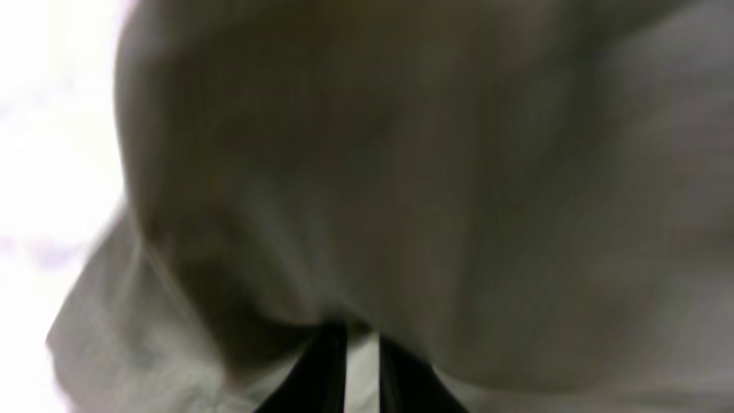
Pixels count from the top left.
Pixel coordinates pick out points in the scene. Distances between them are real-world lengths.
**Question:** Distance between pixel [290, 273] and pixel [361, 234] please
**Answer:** 2.5 centimetres.

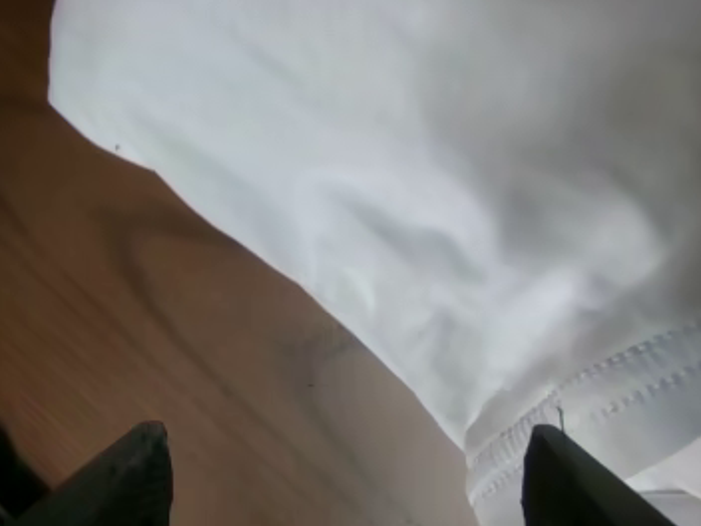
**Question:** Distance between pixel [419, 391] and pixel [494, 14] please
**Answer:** 11.1 centimetres.

